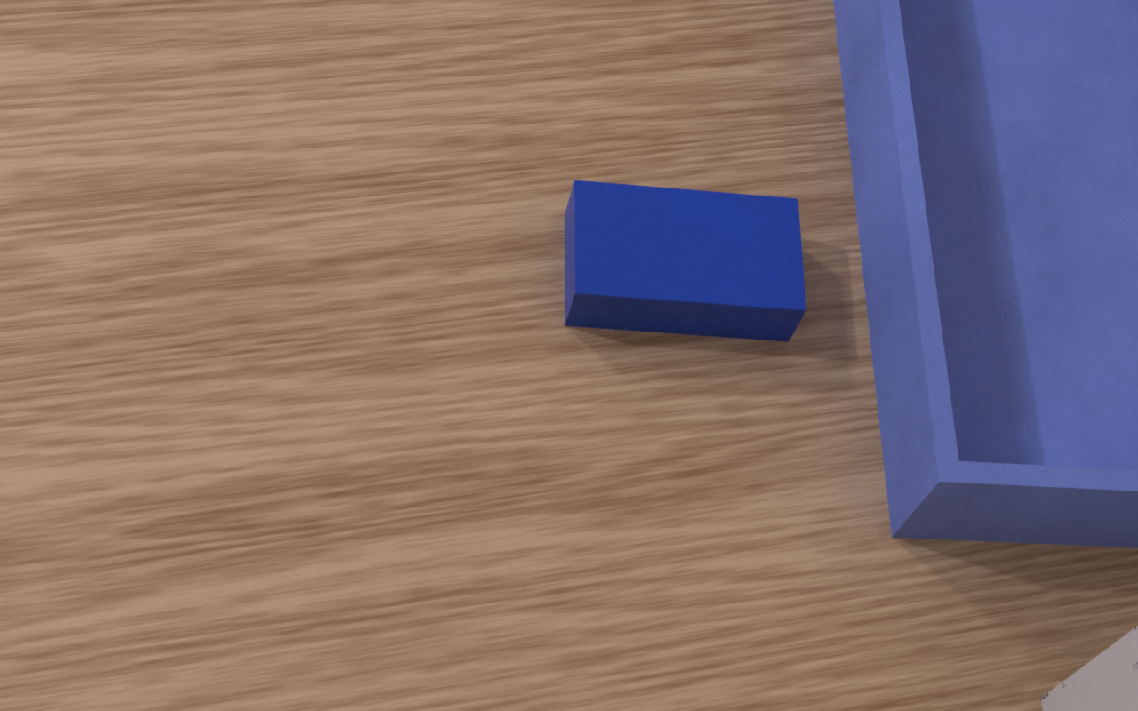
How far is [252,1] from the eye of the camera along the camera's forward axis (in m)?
0.607

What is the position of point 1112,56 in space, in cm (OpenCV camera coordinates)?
(20.1, -11.1, 65.2)

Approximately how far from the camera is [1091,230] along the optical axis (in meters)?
0.613

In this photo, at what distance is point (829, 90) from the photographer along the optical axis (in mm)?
628

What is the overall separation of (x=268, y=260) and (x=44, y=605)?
0.426 feet

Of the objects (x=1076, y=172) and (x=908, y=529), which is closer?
(x=908, y=529)

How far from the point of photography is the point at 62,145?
569mm

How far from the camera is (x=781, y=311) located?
55.9 cm

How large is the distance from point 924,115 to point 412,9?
0.184 m

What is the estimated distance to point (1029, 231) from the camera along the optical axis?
609 mm

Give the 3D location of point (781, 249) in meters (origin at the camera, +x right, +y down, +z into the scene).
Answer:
(0.068, -0.034, 0.567)

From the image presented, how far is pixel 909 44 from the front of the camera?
25.18 inches

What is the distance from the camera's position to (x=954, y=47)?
0.642 meters

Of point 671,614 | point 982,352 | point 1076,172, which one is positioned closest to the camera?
point 671,614

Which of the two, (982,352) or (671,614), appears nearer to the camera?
(671,614)

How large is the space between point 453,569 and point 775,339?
133 mm

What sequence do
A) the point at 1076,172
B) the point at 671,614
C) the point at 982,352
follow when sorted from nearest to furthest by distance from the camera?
the point at 671,614 < the point at 982,352 < the point at 1076,172

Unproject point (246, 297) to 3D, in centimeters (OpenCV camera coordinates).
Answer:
(-10.1, -1.8, 55.4)

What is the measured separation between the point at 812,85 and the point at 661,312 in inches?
4.78

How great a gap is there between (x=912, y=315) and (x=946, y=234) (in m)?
0.071

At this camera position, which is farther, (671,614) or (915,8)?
(915,8)

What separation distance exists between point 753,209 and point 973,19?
140 mm

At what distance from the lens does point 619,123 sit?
607mm
